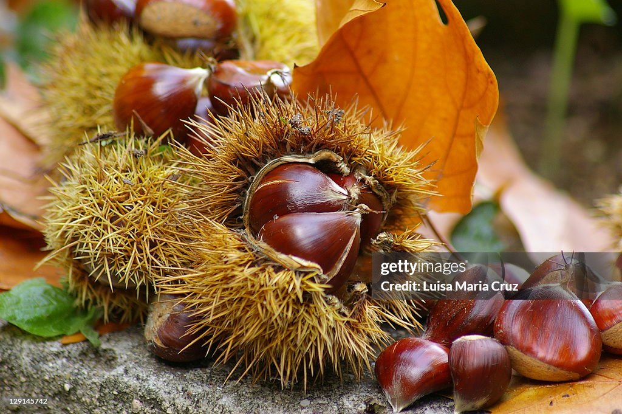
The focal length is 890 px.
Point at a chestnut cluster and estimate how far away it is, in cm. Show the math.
Position in the image: (186, 96)
Edges: (112, 109), (290, 76)
Size in the image = √((290 - 112)² + (109 - 76)²) = 181 px
True size ≈ 5.7 cm
Depth = focal length × true size / size in the image = 890 × 5.7 / 181 = 28.0 cm
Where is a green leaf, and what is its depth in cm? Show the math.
Position in the image: (478, 230)
Edges: (465, 251), (494, 202)
Size in the image = √((494 - 465)² + (251 - 202)²) = 57 px
True size ≈ 2.1 cm
Depth = focal length × true size / size in the image = 890 × 2.1 / 57 = 32.8 cm
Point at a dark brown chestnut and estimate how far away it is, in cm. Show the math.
Position in the image: (549, 334)
Edges: (502, 307), (596, 363)
Size in the image = √((596 - 502)² + (363 - 307)²) = 109 px
True size ≈ 3.0 cm
Depth = focal length × true size / size in the image = 890 × 3.0 / 109 = 24.5 cm
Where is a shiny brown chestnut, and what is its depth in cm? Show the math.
Position in the image: (310, 216)
Edges: (253, 183), (360, 246)
Size in the image = √((360 - 253)² + (246 - 183)²) = 124 px
True size ≈ 3.3 cm
Depth = focal length × true size / size in the image = 890 × 3.3 / 124 = 23.7 cm
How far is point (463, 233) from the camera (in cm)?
33.3
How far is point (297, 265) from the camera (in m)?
0.231
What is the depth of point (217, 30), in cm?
31.2
